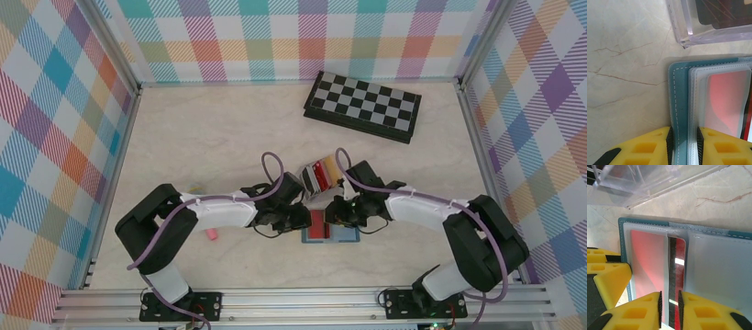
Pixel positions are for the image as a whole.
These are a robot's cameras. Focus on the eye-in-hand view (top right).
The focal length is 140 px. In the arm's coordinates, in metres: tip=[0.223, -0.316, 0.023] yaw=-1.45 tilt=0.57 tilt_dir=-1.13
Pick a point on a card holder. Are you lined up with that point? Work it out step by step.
Card holder: pixel (681, 103)
Where the gripper would land: (685, 134)
Offset right in the picture ≈ -0.002 m
Offset up in the picture ≈ 0.023 m
Picture right, in the arm's axes = (cos(yaw), sin(yaw)) = (cos(-1.45), sin(-1.45)) = (0.121, -0.993)
Picture up, in the arm's axes = (-sin(yaw), cos(yaw)) = (0.993, 0.121)
Move = offset right × picture right + offset up × picture up = -0.002 × (0.121, -0.993) + 0.023 × (0.993, 0.121) = (0.023, 0.005) m
Target = tip + move = (0.223, -0.316) + (0.023, 0.005) = (0.246, -0.311) m
Distance to move = √(0.023² + 0.005²) = 0.024 m
Lined up (within 0.02 m)? 0.024 ≥ 0.02, so no
